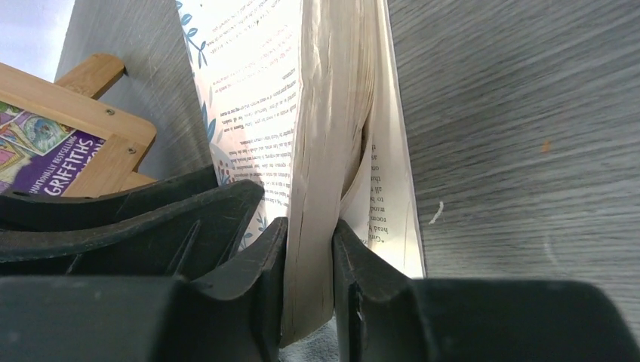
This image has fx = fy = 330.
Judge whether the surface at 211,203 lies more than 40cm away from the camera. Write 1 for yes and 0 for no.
0
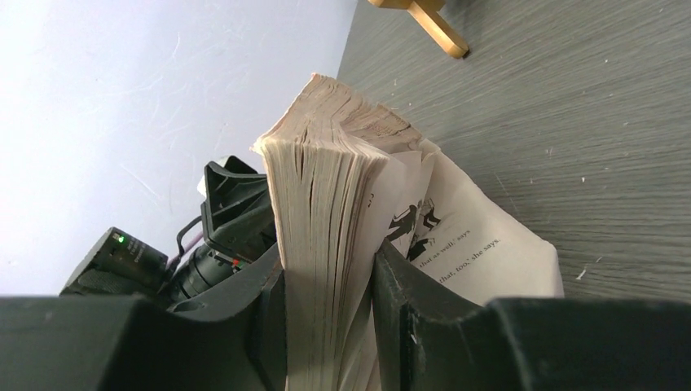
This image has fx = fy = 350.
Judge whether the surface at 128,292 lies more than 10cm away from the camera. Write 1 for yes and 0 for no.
1
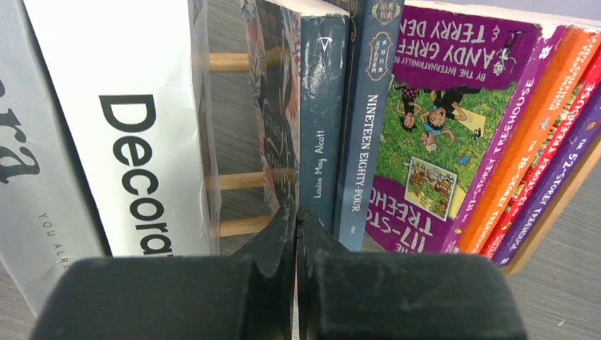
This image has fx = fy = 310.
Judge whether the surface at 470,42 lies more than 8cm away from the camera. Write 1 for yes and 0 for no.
1
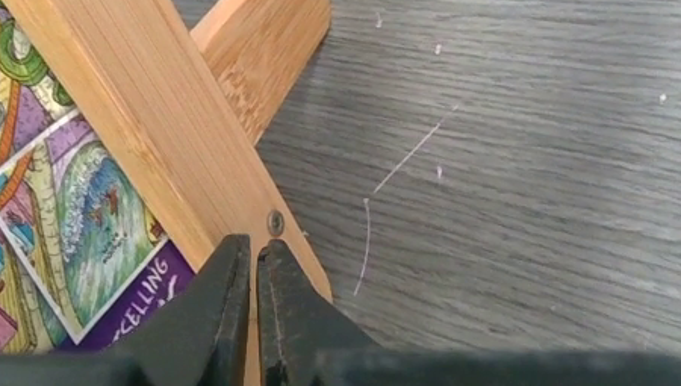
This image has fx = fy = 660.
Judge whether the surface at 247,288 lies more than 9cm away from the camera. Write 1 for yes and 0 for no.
1
